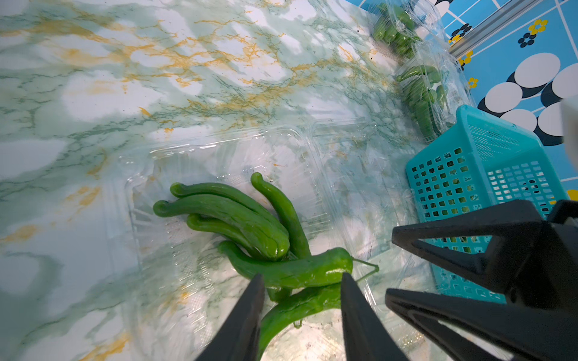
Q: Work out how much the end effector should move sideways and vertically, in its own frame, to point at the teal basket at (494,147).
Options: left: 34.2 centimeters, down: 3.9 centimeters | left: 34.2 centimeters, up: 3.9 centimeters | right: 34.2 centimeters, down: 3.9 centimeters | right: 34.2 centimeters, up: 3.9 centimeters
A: right: 34.2 centimeters, down: 3.9 centimeters
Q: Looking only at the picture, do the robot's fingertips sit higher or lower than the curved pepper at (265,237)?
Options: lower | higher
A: lower
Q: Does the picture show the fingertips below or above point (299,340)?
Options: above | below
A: above
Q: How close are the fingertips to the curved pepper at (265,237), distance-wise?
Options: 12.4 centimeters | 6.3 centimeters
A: 6.3 centimeters
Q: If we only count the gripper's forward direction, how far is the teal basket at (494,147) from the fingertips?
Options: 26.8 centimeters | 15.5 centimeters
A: 26.8 centimeters
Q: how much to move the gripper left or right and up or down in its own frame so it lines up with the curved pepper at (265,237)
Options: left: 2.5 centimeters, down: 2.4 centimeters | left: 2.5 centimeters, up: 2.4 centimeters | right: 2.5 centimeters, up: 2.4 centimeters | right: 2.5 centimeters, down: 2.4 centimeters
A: left: 2.5 centimeters, down: 2.4 centimeters
